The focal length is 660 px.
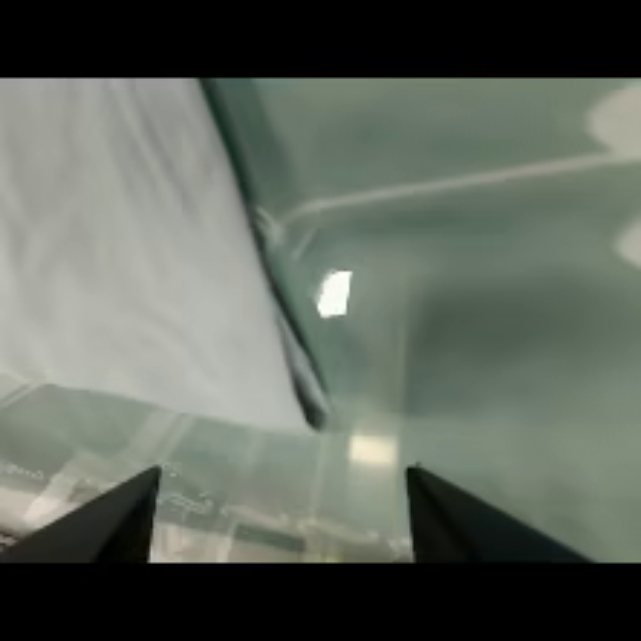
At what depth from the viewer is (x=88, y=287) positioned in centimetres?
22.8

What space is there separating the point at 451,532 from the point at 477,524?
0.034ft

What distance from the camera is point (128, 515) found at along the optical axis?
0.157 metres

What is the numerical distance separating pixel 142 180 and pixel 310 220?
51mm

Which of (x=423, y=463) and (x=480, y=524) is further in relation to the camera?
(x=423, y=463)

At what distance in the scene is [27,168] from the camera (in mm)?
200

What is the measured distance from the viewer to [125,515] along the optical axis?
15.5cm

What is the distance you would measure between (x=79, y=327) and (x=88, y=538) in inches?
4.98

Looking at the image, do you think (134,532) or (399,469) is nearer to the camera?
(134,532)

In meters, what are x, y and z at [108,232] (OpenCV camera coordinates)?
(-0.066, -0.028, 0.204)

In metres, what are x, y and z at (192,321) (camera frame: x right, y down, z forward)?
(-0.043, 0.000, 0.217)

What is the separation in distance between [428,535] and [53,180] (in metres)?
0.150

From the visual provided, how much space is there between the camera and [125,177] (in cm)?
18.6

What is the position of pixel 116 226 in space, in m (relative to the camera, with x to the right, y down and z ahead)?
(-0.062, -0.029, 0.201)

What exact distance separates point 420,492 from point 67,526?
93 mm

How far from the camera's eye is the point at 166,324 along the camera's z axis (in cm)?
22.4

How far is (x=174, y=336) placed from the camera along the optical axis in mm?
226

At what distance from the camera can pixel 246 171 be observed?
0.555 feet

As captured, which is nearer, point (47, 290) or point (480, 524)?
point (480, 524)

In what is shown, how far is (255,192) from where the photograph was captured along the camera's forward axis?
0.565 feet

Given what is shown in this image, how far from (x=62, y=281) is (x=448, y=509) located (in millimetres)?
154
